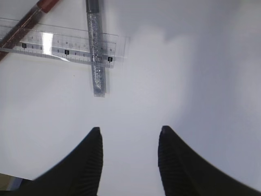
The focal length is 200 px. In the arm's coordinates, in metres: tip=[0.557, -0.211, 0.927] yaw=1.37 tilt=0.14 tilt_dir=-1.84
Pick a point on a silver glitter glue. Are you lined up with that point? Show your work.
Silver glitter glue: at (96, 53)
Spot straight below the gripper: (142, 67)
Error right in the image ~ -0.053 m
Error up in the image ~ 0.018 m
Image right, in the arm's axes = (cos(yaw), sin(yaw)) = (cos(1.37), sin(1.37)) = (0.199, 0.980)
Image up, in the arm's axes = (-sin(yaw), cos(yaw)) = (-0.980, 0.199)
Move = error right * image right + error up * image up = -0.053 * (0.199, 0.980) + 0.018 * (-0.980, 0.199) = (-0.028, -0.048) m
New position = tip + move = (0.557, -0.211) + (-0.028, -0.048) = (0.529, -0.259) m
Length of the move = sqrt((-0.028)**2 + (-0.048)**2) = 0.056 m
Lined up (within 0.02 m)? 0.056 >= 0.02, so no
